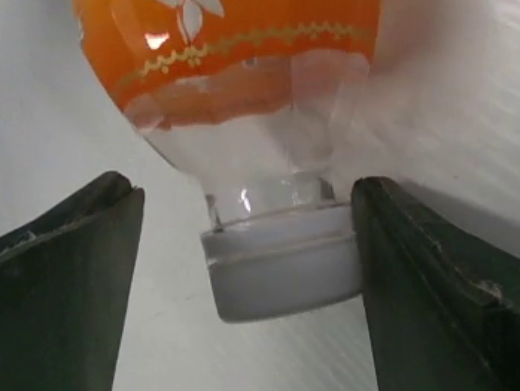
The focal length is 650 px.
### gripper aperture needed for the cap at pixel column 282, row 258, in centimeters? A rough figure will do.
Looks like 2 cm.

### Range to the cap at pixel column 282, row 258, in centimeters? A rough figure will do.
The cap at pixel column 282, row 258 sits about 12 cm away.

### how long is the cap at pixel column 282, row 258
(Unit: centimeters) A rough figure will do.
Best guess, 3 cm.

